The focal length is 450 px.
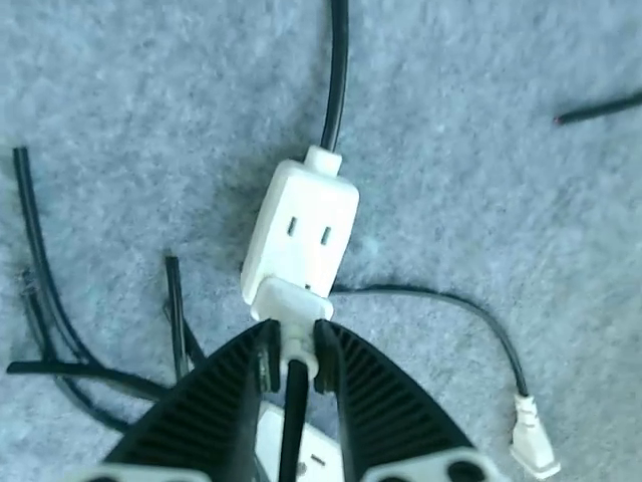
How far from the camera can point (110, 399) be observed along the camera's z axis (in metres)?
0.173

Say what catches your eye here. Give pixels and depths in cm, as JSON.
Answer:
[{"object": "white outlet block", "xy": [302, 229], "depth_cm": 14.3}, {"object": "small white two-prong plug", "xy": [289, 299], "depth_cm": 13.2}]

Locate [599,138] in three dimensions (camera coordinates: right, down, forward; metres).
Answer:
(0.106, -0.041, 0.182)

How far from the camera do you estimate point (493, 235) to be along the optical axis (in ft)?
0.611

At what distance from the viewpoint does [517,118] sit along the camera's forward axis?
0.561 feet

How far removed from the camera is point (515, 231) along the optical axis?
188 mm

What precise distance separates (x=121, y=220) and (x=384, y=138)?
0.095 m

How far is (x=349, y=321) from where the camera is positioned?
18.5 cm

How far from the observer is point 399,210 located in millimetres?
173

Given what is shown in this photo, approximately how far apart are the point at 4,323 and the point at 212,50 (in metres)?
0.116

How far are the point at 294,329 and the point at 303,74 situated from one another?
83 millimetres

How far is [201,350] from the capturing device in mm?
168

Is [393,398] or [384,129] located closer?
[393,398]

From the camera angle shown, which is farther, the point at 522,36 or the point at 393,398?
the point at 522,36

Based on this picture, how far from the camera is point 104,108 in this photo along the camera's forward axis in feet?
0.459

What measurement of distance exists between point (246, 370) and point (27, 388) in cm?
11.4

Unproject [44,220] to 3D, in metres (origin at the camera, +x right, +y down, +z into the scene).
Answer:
(-0.093, -0.007, 0.147)

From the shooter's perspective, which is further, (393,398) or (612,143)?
(612,143)
